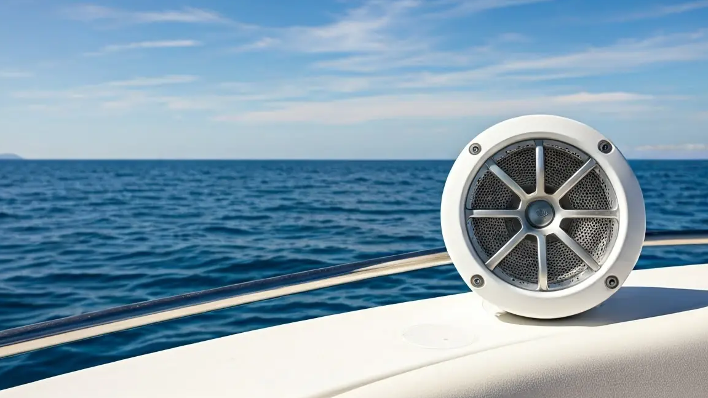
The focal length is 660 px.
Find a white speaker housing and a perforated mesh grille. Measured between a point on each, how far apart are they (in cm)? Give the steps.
White speaker housing: pixel (548, 223), depth ≈ 56.4 cm
Perforated mesh grille: pixel (572, 200), depth ≈ 56.4 cm
Difference in the image plane ≈ 2.8 cm
Depth difference = 56.4 − 56.4 = 0.0 cm
Distance = √(difference in the image plane² + depth difference²) = √(2.8² + 0.0²) = 2.8 cm
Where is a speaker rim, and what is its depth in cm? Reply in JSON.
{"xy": [557, 297], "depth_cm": 55.1}
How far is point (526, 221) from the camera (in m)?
0.57
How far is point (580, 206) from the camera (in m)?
0.56
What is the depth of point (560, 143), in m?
0.56
